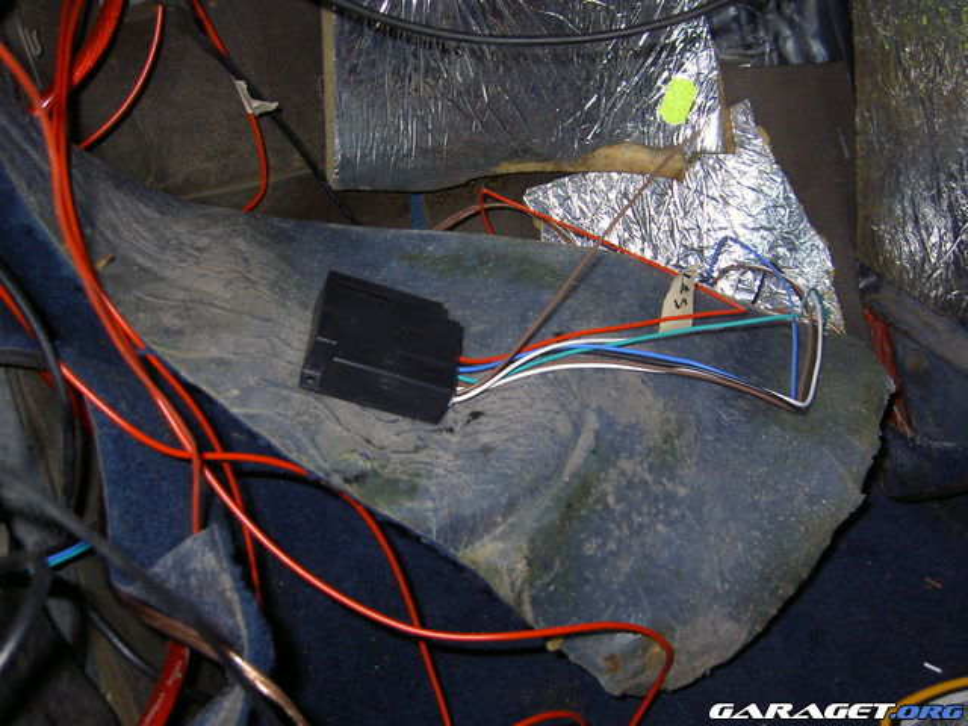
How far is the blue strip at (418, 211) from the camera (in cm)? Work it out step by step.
Edges: (415, 194), (419, 229)
Actual span ≈ 2.2 cm
Apparent span = √((419 - 415)² + (229 - 194)²) = 35 px
Focal length ≈ 1060 px
Distance = focal length × actual span / apparent span = 1060 × 2.2 / 35 = 66.6 cm
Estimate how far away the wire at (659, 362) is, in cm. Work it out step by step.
Edges: (453, 397), (815, 395)
Actual span ≈ 19.6 cm
Apparent span = √((815 - 453)² + (397 - 395)²) = 362 px
Distance = focal length × actual span / apparent span = 1060 × 19.6 / 362 = 57.4 cm
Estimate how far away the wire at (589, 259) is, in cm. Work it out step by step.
Edges: (459, 363), (722, 297)
Actual span ≈ 15.3 cm
Apparent span = √((722 - 459)² + (363 - 297)²) = 271 px
Distance = focal length × actual span / apparent span = 1060 × 15.3 / 271 = 59.8 cm
